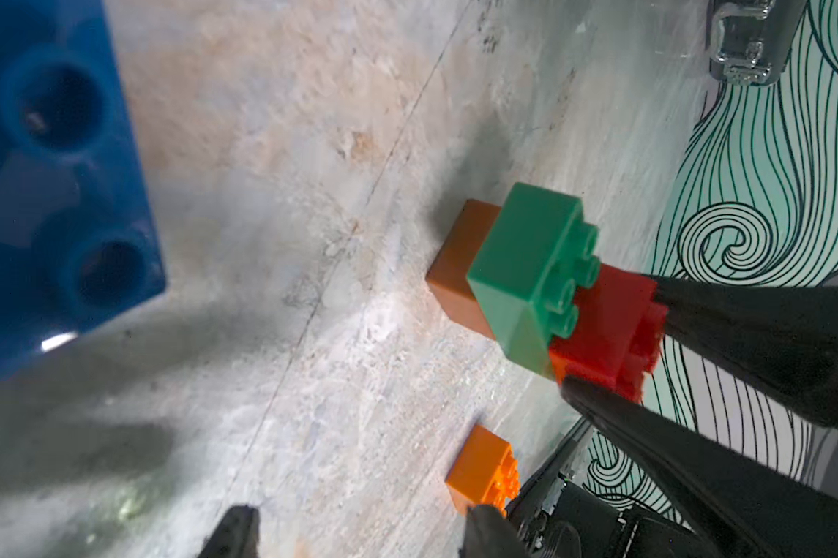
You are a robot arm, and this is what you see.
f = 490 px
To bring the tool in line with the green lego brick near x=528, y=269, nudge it right.
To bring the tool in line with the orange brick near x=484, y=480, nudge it right.
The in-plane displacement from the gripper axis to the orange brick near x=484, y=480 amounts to 59mm right and 110mm down.
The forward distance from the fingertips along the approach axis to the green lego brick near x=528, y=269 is 51mm.
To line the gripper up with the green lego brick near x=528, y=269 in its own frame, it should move 44mm right and 24mm up.
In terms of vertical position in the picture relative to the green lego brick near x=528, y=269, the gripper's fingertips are further down.
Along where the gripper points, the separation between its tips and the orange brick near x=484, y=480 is 98mm.
